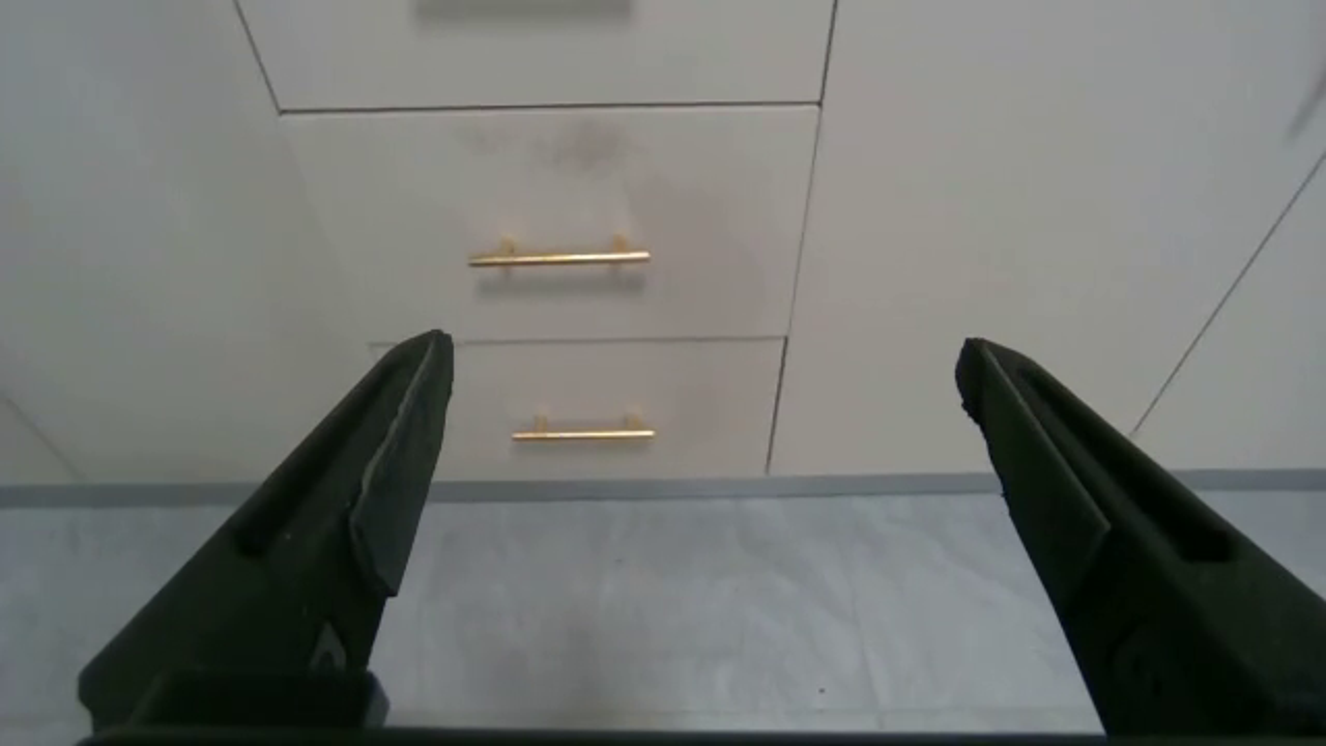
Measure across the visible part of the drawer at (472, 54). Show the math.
Real size ≈ 38.5 cm
Opposite edges: (260, 54), (825, 54)
Apparent size = 825 - 260 = 565 px
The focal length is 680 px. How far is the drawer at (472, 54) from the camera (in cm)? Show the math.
Depth = focal length * real size / apparent size = 680 * 38.5 / 565 = 46.3 cm
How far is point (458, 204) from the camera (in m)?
0.537
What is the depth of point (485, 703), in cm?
67.8
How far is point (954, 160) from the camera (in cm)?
52.8
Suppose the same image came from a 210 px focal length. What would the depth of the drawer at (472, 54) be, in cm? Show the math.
Depth = focal length * real size / apparent size = 210 * 38.5 / 565 = 14.3 cm
